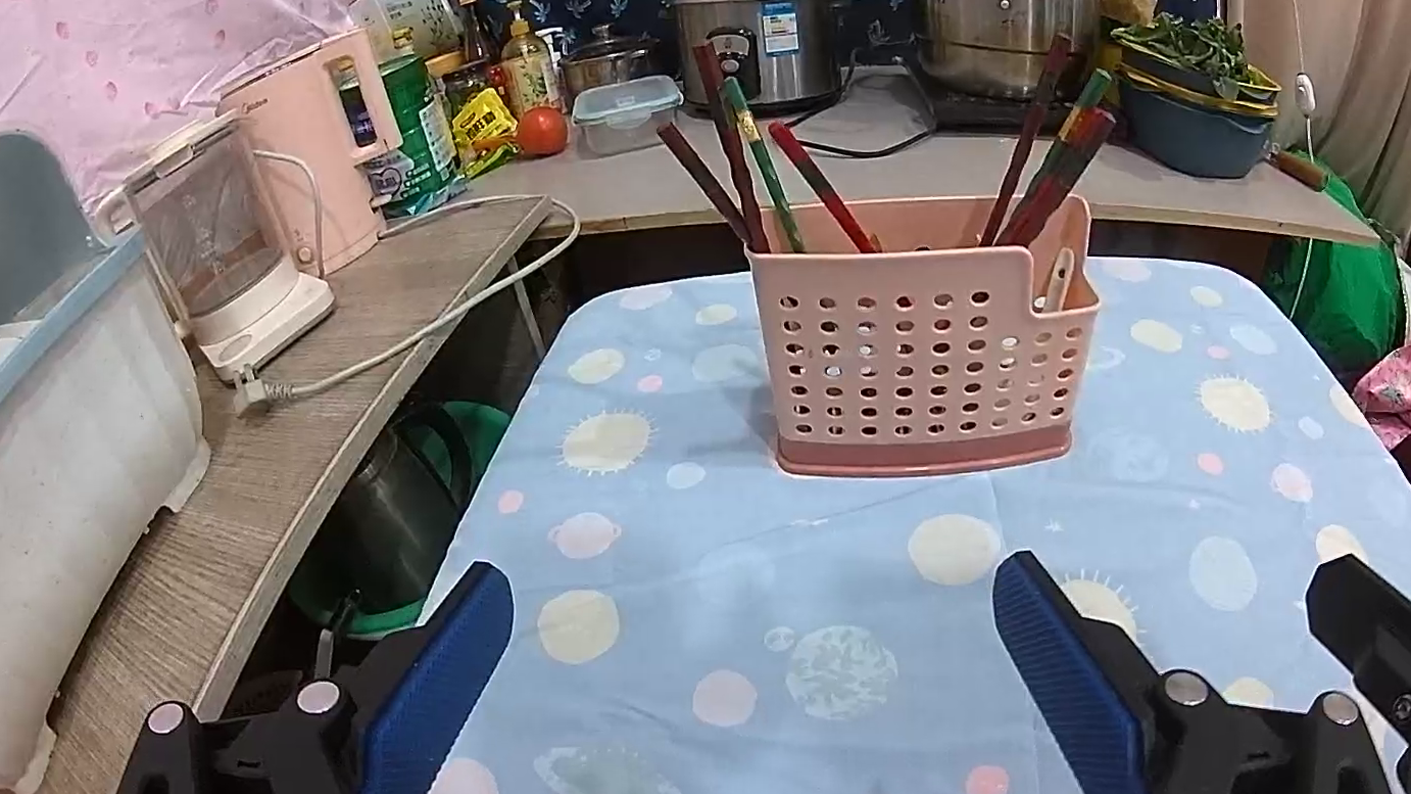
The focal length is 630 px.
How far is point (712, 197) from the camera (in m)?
0.275
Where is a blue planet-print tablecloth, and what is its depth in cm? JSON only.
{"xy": [849, 639], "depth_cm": 28.4}
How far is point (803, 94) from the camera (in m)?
0.829
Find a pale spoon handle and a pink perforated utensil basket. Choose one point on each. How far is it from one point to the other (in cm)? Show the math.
Pale spoon handle: at (1059, 276), depth ≈ 33.3 cm
Pink perforated utensil basket: at (926, 360), depth ≈ 31.4 cm
Offset in the image plane ≈ 10.4 cm
Depth offset = 33.3 - 31.4 = 1.9 cm
Total distance = √(offset in the image plane² + depth offset²) = √(10.4² + 1.9²) = 10.6 cm
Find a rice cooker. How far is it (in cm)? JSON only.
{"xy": [758, 26], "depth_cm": 74.8}
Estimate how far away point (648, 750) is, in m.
0.249
